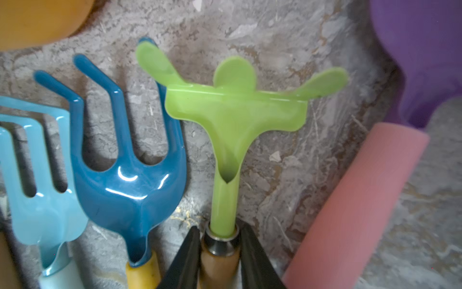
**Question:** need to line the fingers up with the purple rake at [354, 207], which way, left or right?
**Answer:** right

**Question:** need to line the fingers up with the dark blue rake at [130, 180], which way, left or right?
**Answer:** left

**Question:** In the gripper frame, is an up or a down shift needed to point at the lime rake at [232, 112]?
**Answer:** up

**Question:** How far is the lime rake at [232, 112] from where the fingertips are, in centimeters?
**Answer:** 6.6 centimeters

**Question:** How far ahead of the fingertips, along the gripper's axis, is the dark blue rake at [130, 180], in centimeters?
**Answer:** 1.7 centimeters

